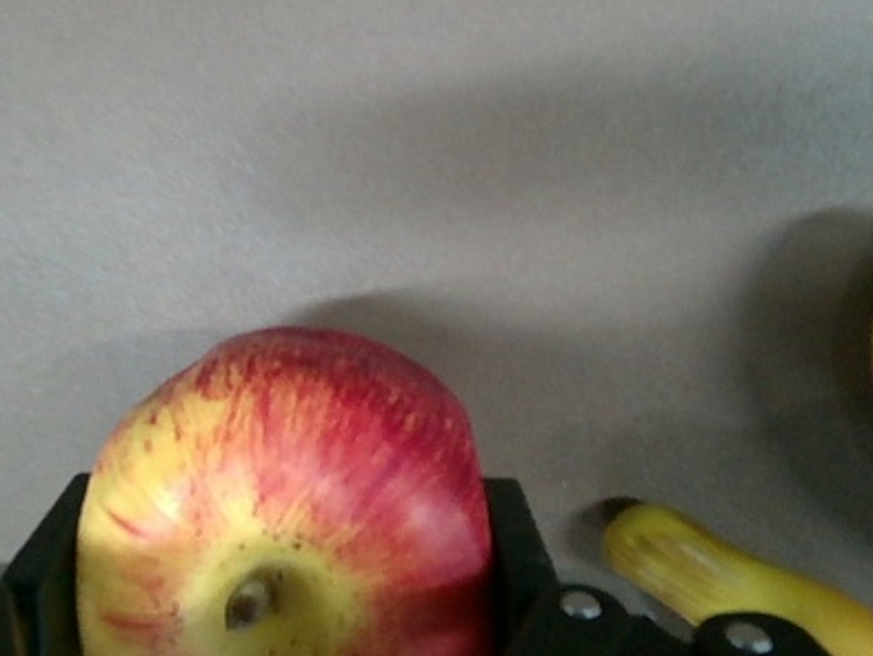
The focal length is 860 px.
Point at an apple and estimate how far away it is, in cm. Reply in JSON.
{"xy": [285, 543], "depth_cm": 12.2}
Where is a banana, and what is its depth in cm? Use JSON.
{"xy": [665, 552], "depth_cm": 17.5}
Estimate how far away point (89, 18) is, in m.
0.200
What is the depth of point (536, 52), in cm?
18.9
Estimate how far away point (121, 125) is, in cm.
20.0
